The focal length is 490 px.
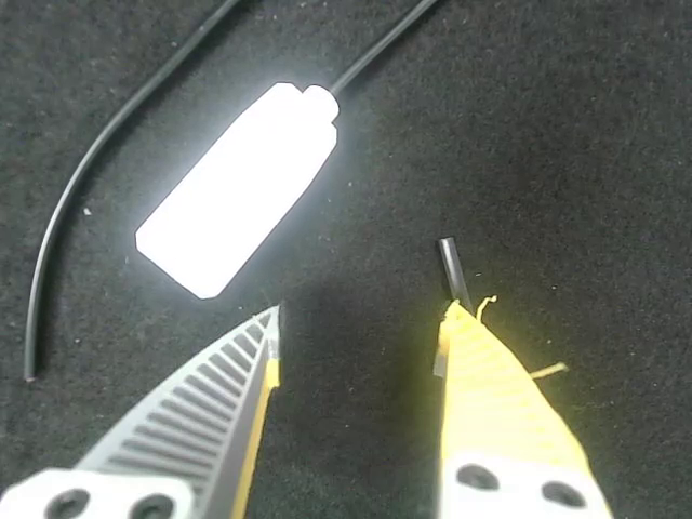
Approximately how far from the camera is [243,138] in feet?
0.34

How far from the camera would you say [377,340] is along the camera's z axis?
0.482ft

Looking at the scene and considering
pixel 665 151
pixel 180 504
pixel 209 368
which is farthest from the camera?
pixel 665 151

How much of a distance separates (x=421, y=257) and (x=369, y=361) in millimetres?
35

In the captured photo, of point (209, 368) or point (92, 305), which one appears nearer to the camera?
point (209, 368)

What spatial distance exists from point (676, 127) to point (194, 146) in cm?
14.4

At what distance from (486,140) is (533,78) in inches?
0.86

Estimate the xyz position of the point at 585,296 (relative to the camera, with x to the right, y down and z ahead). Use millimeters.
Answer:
(80, 14, 156)

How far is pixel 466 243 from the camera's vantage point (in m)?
0.15

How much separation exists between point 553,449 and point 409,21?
107 millimetres

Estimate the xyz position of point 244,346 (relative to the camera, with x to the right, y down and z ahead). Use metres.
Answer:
(-0.020, 0.021, 0.108)

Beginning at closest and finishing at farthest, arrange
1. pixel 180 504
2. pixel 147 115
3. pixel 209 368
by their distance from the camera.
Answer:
pixel 180 504, pixel 209 368, pixel 147 115

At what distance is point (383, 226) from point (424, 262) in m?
0.02

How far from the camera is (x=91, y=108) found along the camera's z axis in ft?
0.40

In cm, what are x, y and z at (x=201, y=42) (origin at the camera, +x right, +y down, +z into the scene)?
(-3.3, -5.3, 12.4)

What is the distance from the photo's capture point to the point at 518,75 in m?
0.14

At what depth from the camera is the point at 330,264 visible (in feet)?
0.46

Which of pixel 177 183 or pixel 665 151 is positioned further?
pixel 665 151

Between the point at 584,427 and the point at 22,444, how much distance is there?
171mm

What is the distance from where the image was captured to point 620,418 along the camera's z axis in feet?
0.55

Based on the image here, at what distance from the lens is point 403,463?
0.16m

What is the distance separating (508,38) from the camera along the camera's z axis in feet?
0.45
